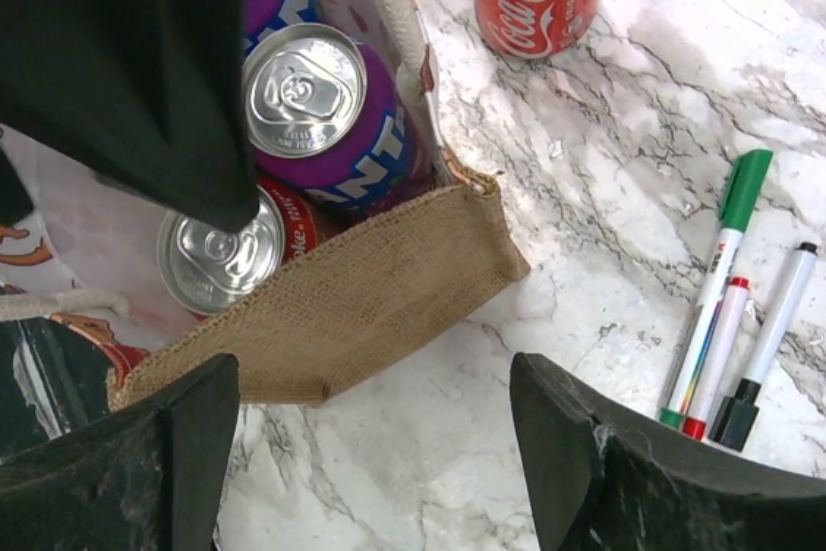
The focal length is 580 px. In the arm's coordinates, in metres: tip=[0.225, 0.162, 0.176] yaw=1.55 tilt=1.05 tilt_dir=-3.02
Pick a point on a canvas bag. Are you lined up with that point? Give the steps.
Canvas bag: pixel (371, 296)
Spot straight below the gripper: (454, 371)
Error right in the image ~ -0.016 m
Error up in the image ~ 0.025 m
Image right, in the arm's axes = (cos(yaw), sin(yaw)) = (cos(1.55), sin(1.55)) = (0.021, 1.000)
Image up, in the arm's axes = (-sin(yaw), cos(yaw)) = (-1.000, 0.021)
Move = error right * image right + error up * image up = -0.016 * (0.021, 1.000) + 0.025 * (-1.000, 0.021) = (-0.025, -0.015) m
Target = tip + move = (0.225, 0.162) + (-0.025, -0.015) = (0.200, 0.147) m
Length of the move = sqrt((-0.025)**2 + (-0.015)**2) = 0.029 m
Lined up (within 0.02 m)? 0.029 >= 0.02, so no
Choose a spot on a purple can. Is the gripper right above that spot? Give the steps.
Purple can: pixel (331, 129)
Spot straight below the gripper: (454, 371)
Error right in the image ~ -0.030 m
Error up in the image ~ 0.087 m
Image right, in the arm's axes = (cos(yaw), sin(yaw)) = (cos(1.55), sin(1.55)) = (0.021, 1.000)
Image up, in the arm's axes = (-sin(yaw), cos(yaw)) = (-1.000, 0.021)
Move = error right * image right + error up * image up = -0.030 * (0.021, 1.000) + 0.087 * (-1.000, 0.021) = (-0.088, -0.028) m
Target = tip + move = (0.225, 0.162) + (-0.088, -0.028) = (0.137, 0.134) m
Length of the move = sqrt((-0.088)**2 + (-0.028)**2) = 0.092 m
Lined up (within 0.02 m)? 0.092 >= 0.02, so no
